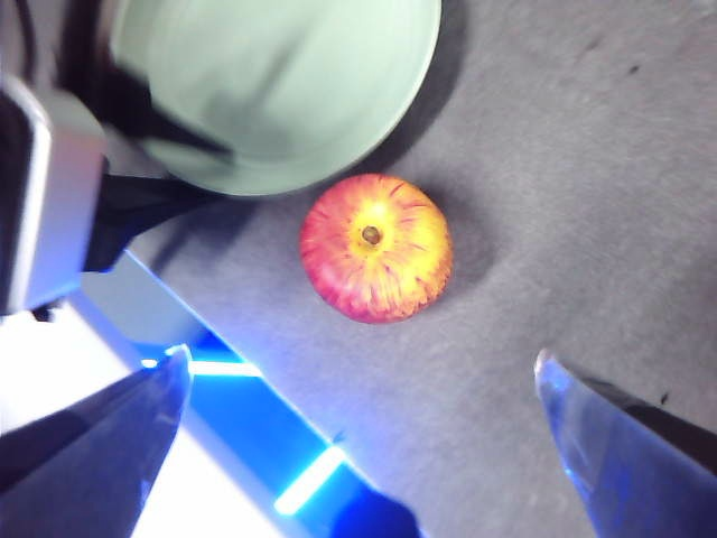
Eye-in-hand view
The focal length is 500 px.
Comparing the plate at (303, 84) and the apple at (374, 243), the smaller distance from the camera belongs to the apple.
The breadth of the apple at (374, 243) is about 7.0 centimetres.
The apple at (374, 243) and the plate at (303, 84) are 13.5 centimetres apart.
